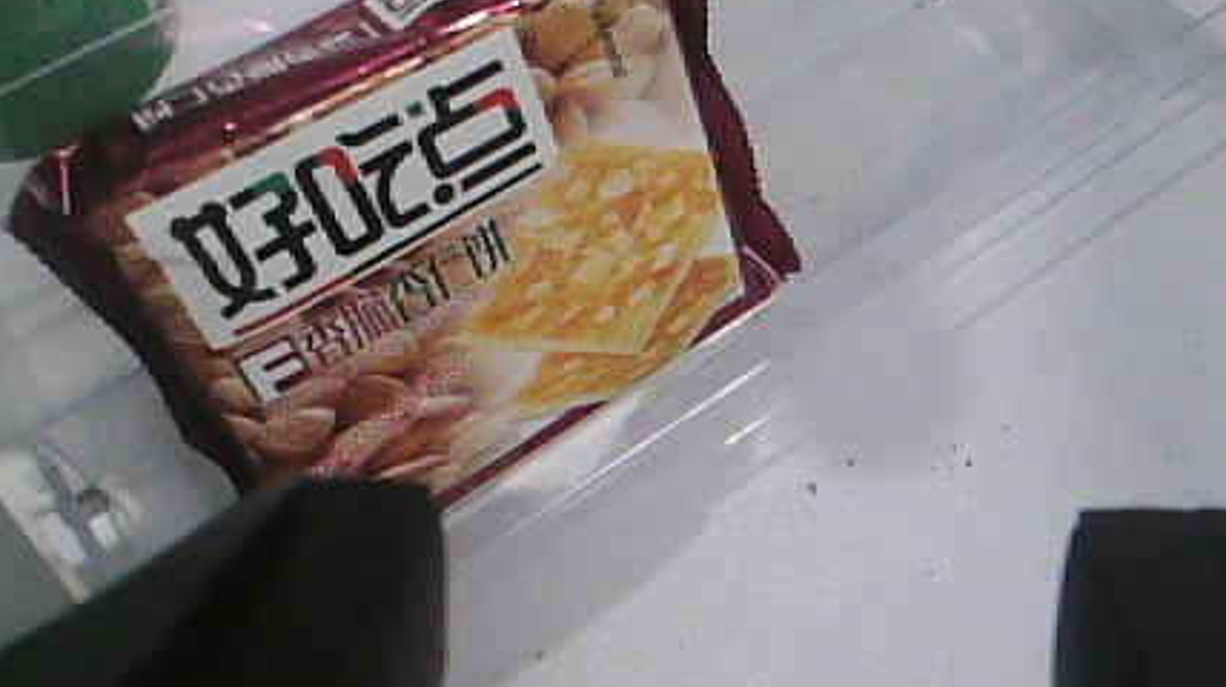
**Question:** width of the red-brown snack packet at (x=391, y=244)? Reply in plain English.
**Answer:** It measures about 136 mm.

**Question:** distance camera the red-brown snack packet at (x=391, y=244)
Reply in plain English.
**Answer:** Depth: 285 mm.

